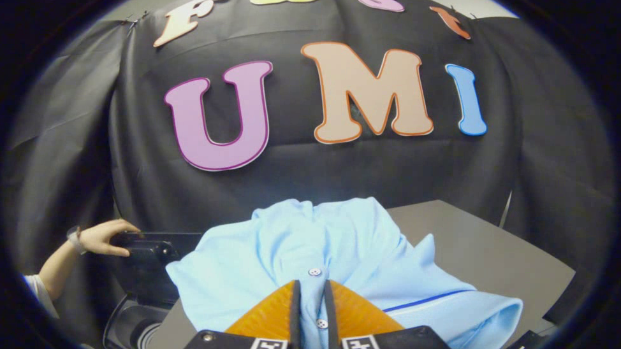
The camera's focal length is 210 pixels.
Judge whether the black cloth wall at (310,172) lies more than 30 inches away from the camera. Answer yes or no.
no

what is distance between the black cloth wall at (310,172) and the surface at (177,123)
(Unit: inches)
approx. 14.8 inches

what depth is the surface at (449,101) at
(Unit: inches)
approx. 18.8 inches

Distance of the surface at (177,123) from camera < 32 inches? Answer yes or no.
yes

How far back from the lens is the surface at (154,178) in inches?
approx. 18.5 inches

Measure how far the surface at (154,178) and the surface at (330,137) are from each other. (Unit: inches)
approx. 19.4 inches

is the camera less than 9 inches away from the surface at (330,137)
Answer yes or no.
no

